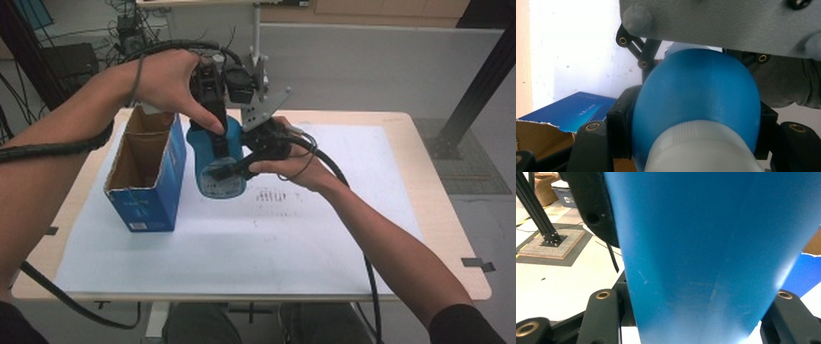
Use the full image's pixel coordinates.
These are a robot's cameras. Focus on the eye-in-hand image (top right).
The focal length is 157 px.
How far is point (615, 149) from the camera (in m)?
0.078
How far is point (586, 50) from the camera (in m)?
0.367
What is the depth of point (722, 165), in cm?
4.4
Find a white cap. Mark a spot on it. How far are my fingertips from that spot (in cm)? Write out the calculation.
Where the fingertips would meet: pixel (682, 96), depth: about 11.4 cm
White cap: pixel (703, 152), depth: about 4.7 cm
Forward = object depth - fingertip depth = 4.7 - 11.4 = -6.7 cm
Right of the fingertips: about 0.1 cm
Down from the fingertips: about 1.3 cm
Distance = sqrt(forward^2 + right^2 + down^2) = sqrt((-6.7)^2 + 0.1^2 + 1.3^2) = 6.8 cm
